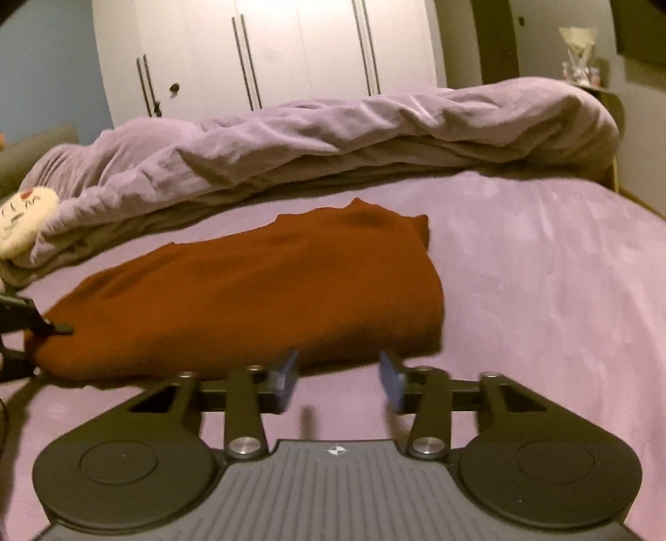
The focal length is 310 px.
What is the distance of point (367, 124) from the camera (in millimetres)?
460

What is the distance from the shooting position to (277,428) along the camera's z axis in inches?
6.69

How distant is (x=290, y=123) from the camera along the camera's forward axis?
49.6 cm

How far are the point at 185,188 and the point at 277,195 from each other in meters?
0.187

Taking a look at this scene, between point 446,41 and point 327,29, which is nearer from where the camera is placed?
point 327,29

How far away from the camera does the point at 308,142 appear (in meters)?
0.484

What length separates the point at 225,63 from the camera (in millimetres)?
1677

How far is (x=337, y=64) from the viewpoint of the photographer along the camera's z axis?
1712 mm

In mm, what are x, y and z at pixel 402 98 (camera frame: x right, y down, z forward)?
(111, -309, 455)

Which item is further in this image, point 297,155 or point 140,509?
point 297,155

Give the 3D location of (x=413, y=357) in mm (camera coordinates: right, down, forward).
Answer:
(52, 52, 200)

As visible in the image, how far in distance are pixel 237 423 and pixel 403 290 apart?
0.169 m

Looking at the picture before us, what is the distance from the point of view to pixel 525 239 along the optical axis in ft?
0.931

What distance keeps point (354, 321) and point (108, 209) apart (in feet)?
2.039

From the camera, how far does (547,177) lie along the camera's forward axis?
41.1cm

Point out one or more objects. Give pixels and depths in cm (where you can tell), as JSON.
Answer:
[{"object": "rust-orange garment", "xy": [250, 291]}, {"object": "white wardrobe", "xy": [270, 54], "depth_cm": 166.6}, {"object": "rumpled lilac duvet", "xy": [333, 128], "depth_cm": 47.5}, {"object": "purple bed sheet", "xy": [541, 291], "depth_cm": 21.8}]

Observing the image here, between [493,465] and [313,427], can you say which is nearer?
[493,465]

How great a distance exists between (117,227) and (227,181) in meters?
0.298
